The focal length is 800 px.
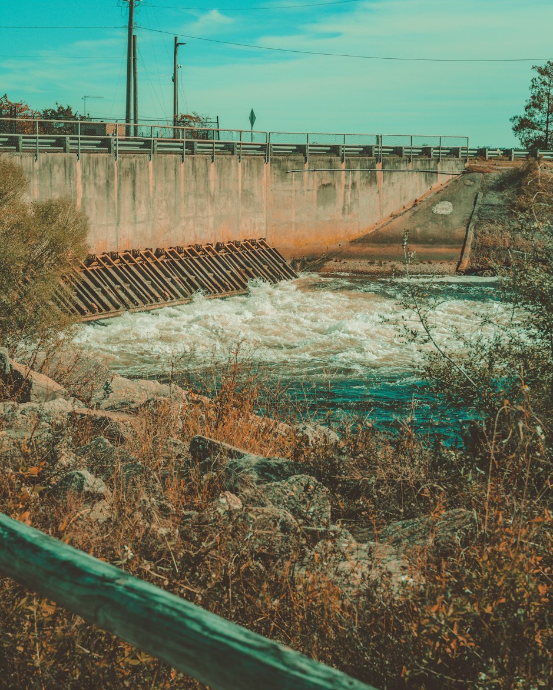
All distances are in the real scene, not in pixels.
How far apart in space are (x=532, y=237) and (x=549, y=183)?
1166 mm

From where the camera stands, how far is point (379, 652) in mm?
3502

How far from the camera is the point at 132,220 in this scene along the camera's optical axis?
2560 centimetres

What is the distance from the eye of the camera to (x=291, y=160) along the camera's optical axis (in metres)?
32.8

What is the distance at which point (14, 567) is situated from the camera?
253cm

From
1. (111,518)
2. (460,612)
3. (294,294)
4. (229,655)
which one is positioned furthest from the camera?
(294,294)

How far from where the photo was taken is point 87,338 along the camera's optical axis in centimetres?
1901

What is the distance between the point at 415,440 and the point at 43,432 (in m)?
3.35

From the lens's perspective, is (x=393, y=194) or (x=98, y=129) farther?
(x=393, y=194)

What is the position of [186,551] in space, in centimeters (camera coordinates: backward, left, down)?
(-418, 47, 108)

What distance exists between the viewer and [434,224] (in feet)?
116

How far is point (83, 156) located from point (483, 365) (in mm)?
19160

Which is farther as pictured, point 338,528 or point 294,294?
point 294,294

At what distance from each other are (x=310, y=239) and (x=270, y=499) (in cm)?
2817

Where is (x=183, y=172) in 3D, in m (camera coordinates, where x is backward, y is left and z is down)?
(-27.74, 3.21, -5.95)

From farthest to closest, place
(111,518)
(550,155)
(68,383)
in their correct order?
1. (550,155)
2. (68,383)
3. (111,518)

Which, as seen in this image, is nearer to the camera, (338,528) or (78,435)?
(338,528)

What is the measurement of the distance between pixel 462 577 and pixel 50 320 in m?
12.4

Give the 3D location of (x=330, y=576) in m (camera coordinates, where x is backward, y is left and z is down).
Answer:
(-4.32, -0.29, 1.24)

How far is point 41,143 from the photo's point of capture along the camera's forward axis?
23.6 metres

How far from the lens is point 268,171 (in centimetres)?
3195

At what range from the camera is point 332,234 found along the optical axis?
33834 mm

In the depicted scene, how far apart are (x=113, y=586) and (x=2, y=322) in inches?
508
